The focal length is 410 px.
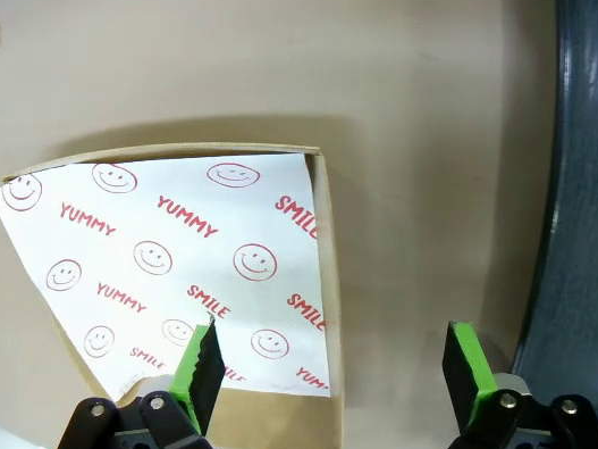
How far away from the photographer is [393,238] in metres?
0.147

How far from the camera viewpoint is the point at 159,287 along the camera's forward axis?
17.1 cm

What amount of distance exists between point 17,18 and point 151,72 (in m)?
0.078

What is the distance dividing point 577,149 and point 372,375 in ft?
0.420

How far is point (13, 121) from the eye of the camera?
0.155 metres

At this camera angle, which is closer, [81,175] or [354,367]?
[81,175]

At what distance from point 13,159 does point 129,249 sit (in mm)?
80

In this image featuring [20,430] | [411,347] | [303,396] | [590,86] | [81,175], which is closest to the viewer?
[590,86]

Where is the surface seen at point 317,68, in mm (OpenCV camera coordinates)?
(5, -50, 126)

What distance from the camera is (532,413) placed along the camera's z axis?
0.269ft

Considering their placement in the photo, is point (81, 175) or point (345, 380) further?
point (345, 380)

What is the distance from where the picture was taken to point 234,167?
0.414 ft

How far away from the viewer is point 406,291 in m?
0.156

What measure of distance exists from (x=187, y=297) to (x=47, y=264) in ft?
0.207

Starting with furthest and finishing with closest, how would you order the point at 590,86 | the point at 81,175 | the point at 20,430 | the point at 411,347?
the point at 20,430
the point at 411,347
the point at 81,175
the point at 590,86

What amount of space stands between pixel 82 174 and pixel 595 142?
0.180 meters

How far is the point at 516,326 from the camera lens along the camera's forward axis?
0.155m

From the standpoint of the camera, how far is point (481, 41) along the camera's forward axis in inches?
4.39

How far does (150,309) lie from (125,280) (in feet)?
0.061

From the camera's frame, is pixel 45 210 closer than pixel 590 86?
No

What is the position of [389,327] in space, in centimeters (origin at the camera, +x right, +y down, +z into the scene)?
(3.7, 4.3, 16.5)

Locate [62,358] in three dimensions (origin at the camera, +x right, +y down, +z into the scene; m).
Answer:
(-0.151, 0.084, 0.223)

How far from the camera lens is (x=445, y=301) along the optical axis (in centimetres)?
15.5
